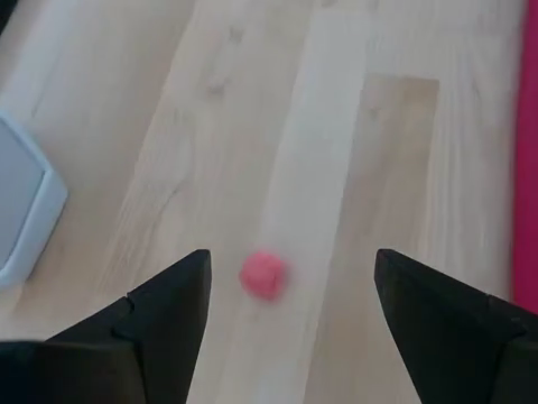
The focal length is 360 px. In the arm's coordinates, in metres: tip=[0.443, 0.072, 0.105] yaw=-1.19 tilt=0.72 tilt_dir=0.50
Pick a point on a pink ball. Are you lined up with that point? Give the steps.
Pink ball: at (263, 274)
Where the gripper would land if lowered straight down: (300, 303)
Gap right in the picture ≈ -0.019 m
Gap up in the picture ≈ 0.014 m
Picture right, in the arm's axes = (cos(yaw), sin(yaw)) = (cos(-1.19), sin(-1.19)) = (0.372, -0.928)
Picture up, in the arm's axes = (-sin(yaw), cos(yaw)) = (0.928, 0.372)
Move = gap right * picture right + gap up * picture up = -0.019 * (0.372, -0.928) + 0.014 * (0.928, 0.372) = (0.006, 0.023) m
Goal = tip + move = (0.443, 0.072) + (0.006, 0.023) = (0.449, 0.095) m
Length of the move = sqrt(0.006^2 + 0.023^2) = 0.024 m
Lined up (within 0.02 m)? 0.024 >= 0.02, so no
